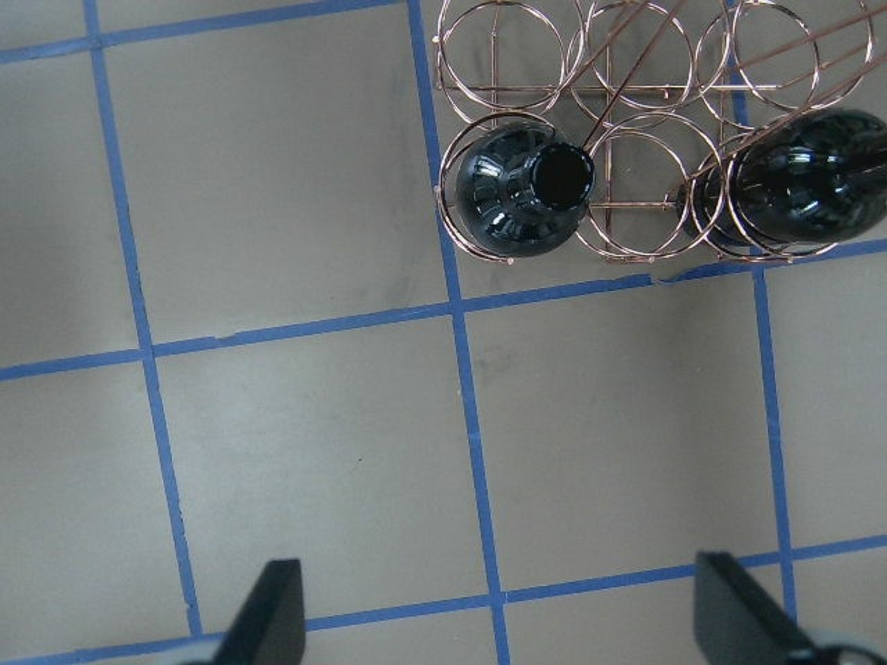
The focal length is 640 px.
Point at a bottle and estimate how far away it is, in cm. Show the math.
Location: (513, 200)
Endpoints: (467, 152), (575, 229)
Span in pixels = sqrt((575 - 467)**2 + (229 - 152)**2) = 133 px
Real span ~ 7.2 cm
Depth = focal length * real span / span in pixels = 640 * 7.2 / 133 = 34.6 cm
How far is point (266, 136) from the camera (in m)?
0.494
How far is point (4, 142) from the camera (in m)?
0.492
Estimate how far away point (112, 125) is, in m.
0.492
